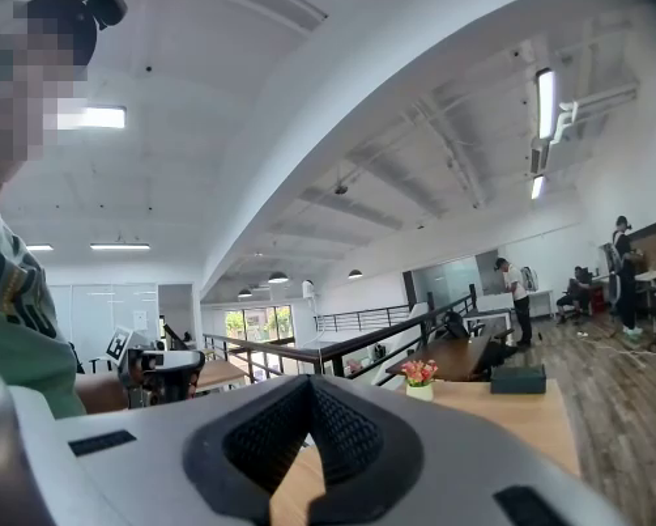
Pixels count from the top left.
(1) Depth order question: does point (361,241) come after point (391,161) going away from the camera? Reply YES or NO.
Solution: YES
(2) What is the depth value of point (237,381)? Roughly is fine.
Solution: 5 ft
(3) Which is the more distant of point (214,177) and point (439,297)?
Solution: point (439,297)
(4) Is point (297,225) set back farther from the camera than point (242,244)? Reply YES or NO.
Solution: YES
